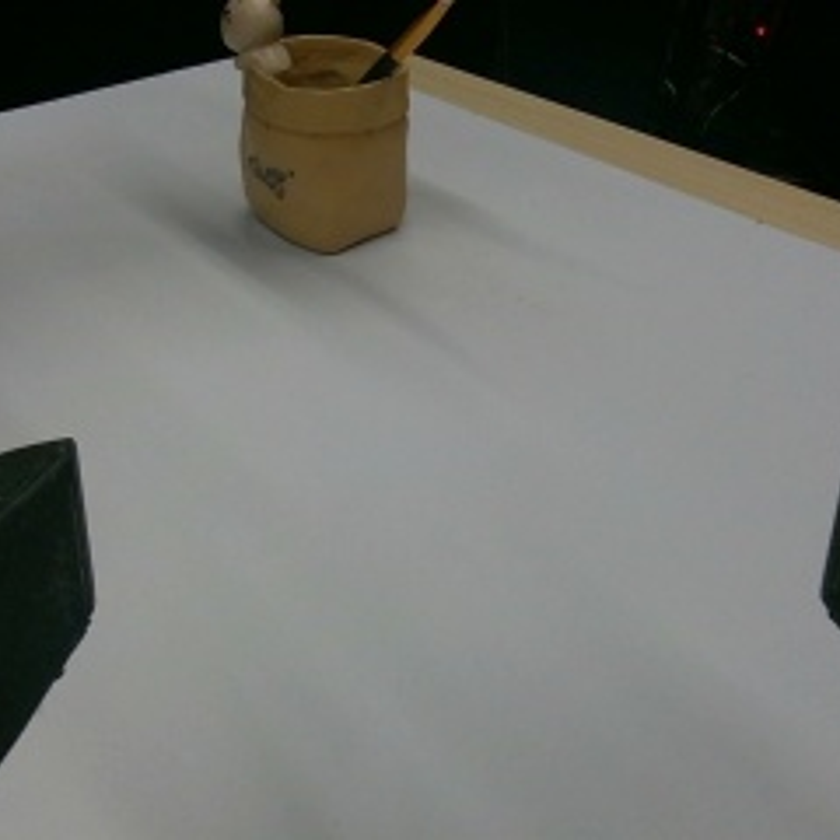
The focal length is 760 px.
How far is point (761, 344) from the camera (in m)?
0.303
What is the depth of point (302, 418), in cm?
27.3
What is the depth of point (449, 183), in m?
0.416
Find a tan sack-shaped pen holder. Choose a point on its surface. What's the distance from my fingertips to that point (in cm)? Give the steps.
Where the fingertips would meet: pixel (450, 463), depth ≈ 11.2 cm
Tan sack-shaped pen holder: pixel (323, 145), depth ≈ 32.3 cm
Ahead = object depth - fingertip depth = 32.3 - 11.2 = 21.1 cm
Right of the fingertips ≈ -3.7 cm
Down from the fingertips ≈ -12.3 cm
Distance = √(ahead² + right² + down²) = √(21.1² + (-3.7)² + (-12.3)²) = 24.7 cm
